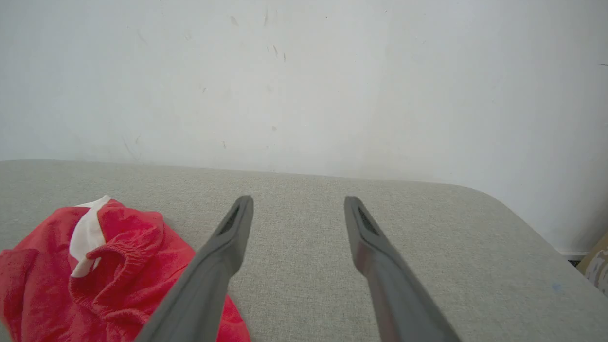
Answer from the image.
Which object has the greater depth, the spot at (x=252, y=30) or the spot at (x=104, y=296)?
The spot at (x=252, y=30).
Is the spot at (x=384, y=175) out past 100 cm from the camera? True or false?
False.
Does the spot at (x=393, y=115) lie beyond 30 cm of the camera? True or false?
True.
